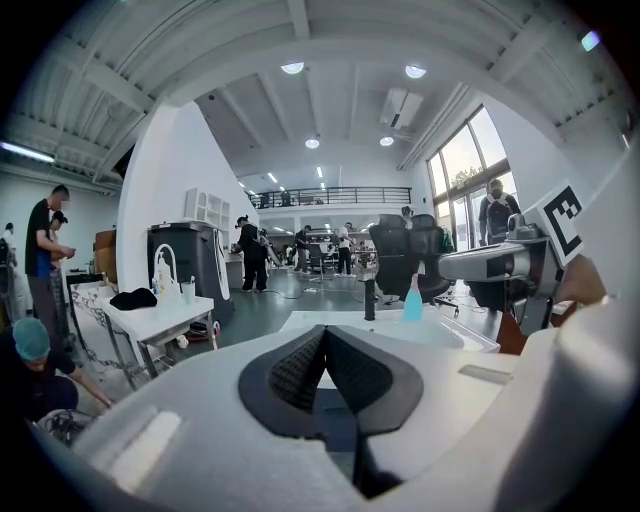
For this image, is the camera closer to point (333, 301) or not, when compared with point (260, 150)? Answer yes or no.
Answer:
yes
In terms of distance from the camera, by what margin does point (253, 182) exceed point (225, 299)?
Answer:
about 566 centimetres
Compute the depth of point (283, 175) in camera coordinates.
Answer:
about 676 centimetres
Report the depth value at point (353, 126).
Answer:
about 479 centimetres
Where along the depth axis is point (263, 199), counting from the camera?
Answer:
about 643 centimetres
